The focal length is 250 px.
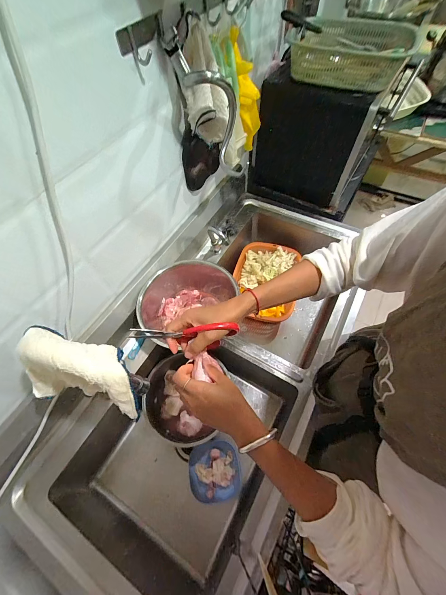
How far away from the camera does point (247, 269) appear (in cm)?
103.1

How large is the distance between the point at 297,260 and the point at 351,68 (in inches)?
22.97

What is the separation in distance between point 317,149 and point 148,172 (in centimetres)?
62.0

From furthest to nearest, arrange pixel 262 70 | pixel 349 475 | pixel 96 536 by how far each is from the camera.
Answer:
1. pixel 262 70
2. pixel 96 536
3. pixel 349 475

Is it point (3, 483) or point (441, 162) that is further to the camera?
point (441, 162)

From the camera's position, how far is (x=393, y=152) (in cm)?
167.6

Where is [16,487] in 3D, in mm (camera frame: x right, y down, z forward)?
(-463, 426, 551)

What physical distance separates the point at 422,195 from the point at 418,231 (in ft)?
7.666

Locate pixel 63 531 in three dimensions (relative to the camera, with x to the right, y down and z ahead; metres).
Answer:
(-0.339, 0.497, 0.522)

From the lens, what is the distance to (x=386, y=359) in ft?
1.074

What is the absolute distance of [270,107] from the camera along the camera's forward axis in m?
0.793

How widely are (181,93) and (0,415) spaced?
797mm

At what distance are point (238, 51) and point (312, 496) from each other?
3.110ft

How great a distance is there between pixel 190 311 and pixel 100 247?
320 mm

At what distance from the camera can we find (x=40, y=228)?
0.429 metres

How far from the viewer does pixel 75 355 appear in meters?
0.329

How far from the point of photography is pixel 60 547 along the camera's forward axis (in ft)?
1.657

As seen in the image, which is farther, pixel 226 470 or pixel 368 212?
pixel 368 212

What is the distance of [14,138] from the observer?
1.137 ft

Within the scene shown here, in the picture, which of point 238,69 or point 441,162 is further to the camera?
point 441,162

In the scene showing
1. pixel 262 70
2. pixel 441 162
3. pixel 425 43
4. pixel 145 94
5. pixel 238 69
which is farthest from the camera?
pixel 441 162

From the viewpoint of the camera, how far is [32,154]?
0.374m

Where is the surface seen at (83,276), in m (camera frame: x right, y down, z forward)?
(-0.315, -0.048, 0.554)
